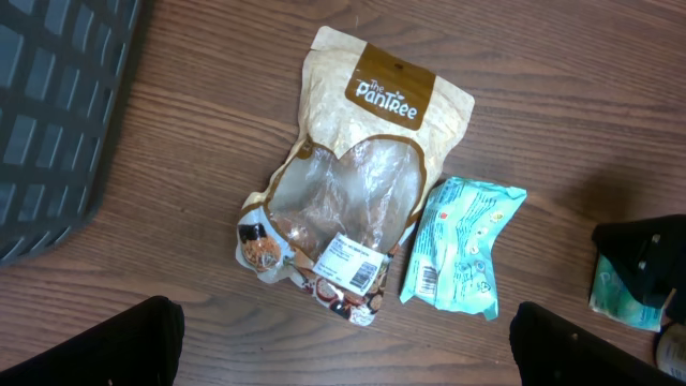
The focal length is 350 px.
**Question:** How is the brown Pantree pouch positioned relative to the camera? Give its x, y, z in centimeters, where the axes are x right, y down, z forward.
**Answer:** (-1.5, 2.5, 27.6)

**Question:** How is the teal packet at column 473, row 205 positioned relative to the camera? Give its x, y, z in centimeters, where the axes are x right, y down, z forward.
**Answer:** (10.6, 0.9, 28.6)

